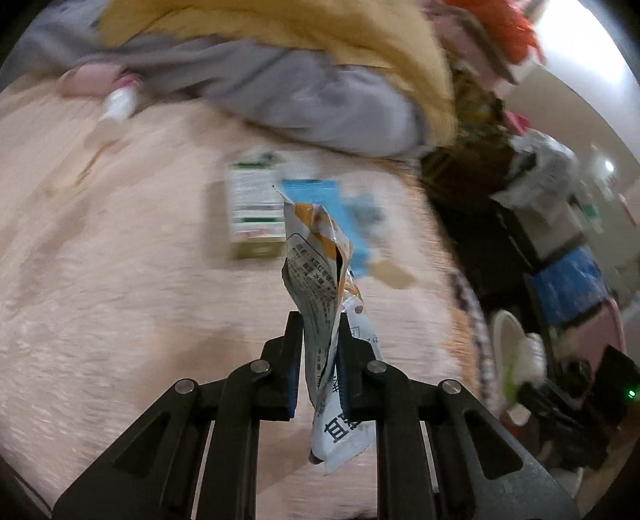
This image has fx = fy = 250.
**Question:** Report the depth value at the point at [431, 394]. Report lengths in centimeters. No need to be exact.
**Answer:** 6 centimeters

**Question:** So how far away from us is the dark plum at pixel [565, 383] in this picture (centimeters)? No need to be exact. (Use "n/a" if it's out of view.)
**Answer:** n/a

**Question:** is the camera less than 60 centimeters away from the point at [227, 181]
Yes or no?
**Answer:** yes

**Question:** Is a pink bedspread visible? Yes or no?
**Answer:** yes

